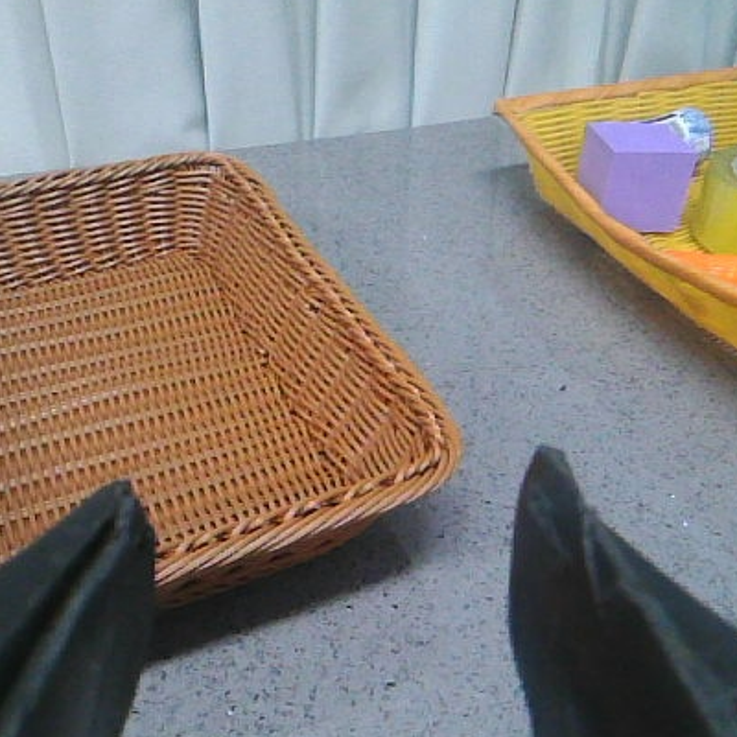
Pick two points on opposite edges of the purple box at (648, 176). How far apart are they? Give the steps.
True span ≈ 7.3 cm
Endpoints: (581, 162), (687, 185)
Span in pixels = √((687 − 581)² + (185 − 162)²) = 108 px
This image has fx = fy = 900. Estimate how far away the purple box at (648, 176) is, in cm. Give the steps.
Distance = focal length × true span / span in pixels = 900 × 7.3 / 108 = 60.8 cm
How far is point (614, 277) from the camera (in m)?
0.612
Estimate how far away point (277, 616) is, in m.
0.385
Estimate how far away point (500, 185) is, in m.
0.731
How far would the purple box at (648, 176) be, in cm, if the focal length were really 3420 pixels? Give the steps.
Distance = focal length × true span / span in pixels = 3420 × 7.3 / 108 = 231.2 cm
